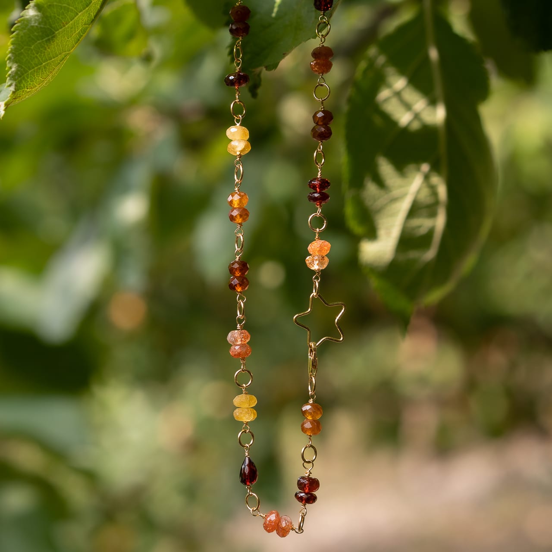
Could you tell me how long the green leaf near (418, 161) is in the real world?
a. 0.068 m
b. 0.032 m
a
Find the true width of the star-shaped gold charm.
0.010 m
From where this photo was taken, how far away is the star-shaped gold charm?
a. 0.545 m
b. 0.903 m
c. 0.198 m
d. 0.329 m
c
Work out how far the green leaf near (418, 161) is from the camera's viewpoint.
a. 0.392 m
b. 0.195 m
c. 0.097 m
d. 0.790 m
b
